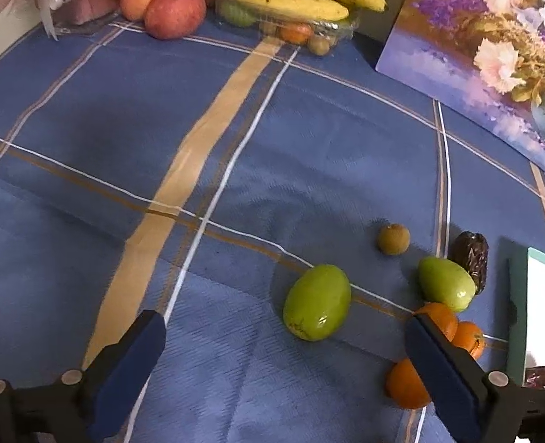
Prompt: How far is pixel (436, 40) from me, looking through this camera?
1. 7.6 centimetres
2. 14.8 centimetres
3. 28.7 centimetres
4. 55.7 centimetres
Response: 3

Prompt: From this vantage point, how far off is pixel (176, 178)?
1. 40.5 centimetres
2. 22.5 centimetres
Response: 2

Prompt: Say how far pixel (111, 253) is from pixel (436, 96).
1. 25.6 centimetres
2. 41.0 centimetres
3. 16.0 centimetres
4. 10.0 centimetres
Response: 2

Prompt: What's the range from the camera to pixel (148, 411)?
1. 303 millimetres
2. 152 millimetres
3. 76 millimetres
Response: 2

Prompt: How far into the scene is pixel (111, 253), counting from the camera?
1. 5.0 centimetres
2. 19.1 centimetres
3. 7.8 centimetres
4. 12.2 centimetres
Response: 2

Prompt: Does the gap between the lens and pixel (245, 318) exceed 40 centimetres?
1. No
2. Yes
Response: 1

